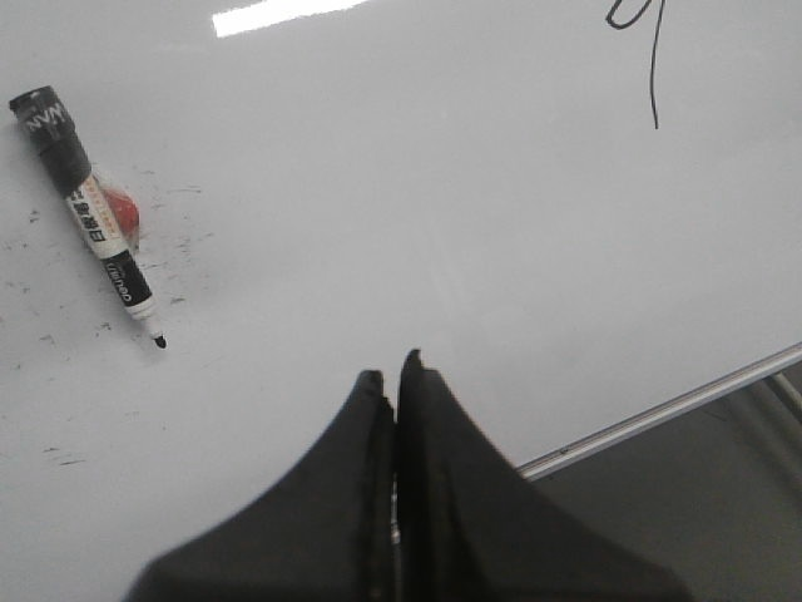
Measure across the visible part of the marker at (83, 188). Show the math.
True span ≈ 12.5 cm
Opposite edges: (28, 91), (160, 324)
Span in the image = √((160 − 28)² + (324 − 91)²) = 268 px
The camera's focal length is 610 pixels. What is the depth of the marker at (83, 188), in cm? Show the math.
Distance = focal length × true span / span in the image = 610 × 12.5 / 268 = 28.5 cm
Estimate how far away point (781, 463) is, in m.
1.167
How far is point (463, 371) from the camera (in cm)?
42.4
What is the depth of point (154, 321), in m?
0.324
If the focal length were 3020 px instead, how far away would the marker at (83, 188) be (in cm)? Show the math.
Distance = focal length × true span / span in the image = 3020 × 12.5 / 268 = 140.9 cm
